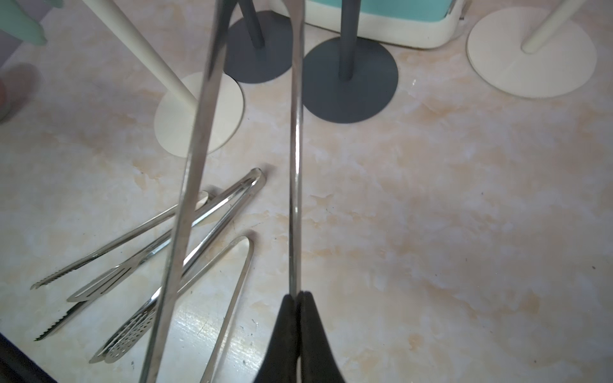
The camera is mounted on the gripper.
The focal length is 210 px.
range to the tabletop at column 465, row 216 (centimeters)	23
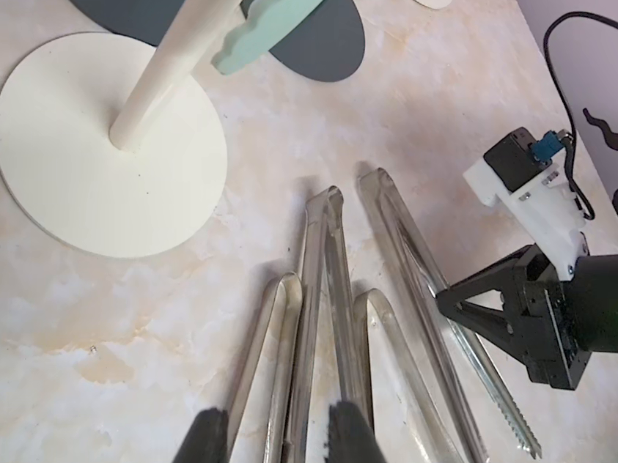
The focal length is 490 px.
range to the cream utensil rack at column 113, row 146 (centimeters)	28
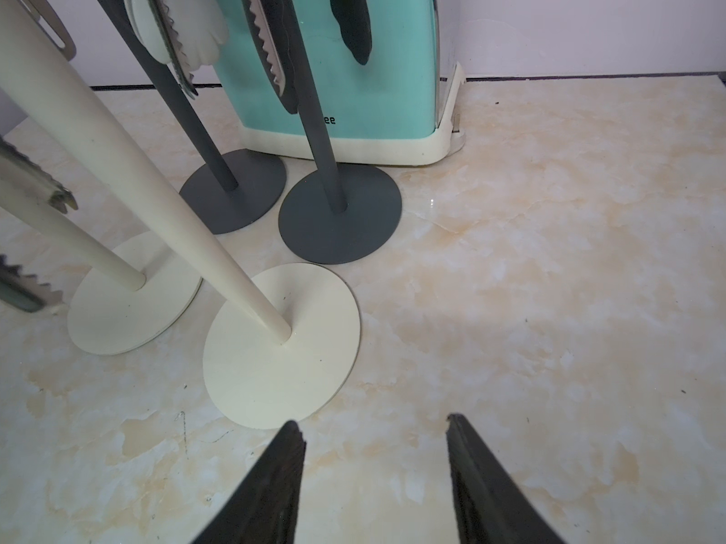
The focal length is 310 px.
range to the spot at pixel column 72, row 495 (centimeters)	24
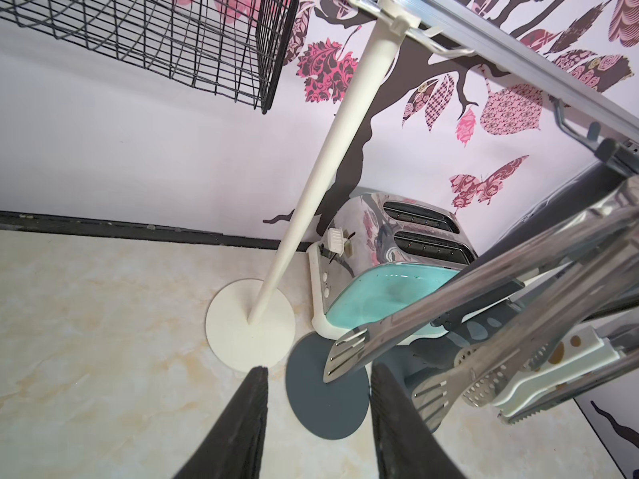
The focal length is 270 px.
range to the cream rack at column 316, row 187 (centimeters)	23
